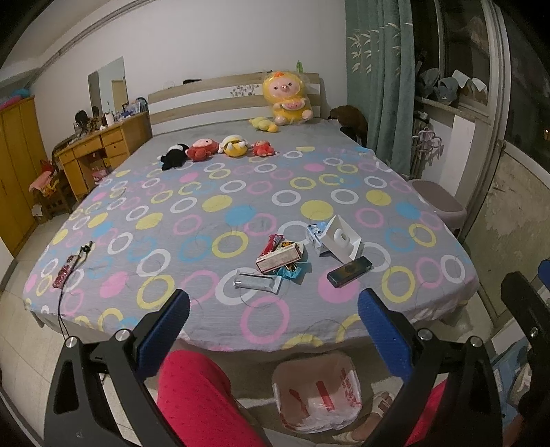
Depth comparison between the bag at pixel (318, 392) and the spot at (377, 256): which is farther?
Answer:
The bag at pixel (318, 392).
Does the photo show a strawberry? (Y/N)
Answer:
N.
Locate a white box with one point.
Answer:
(340, 241)
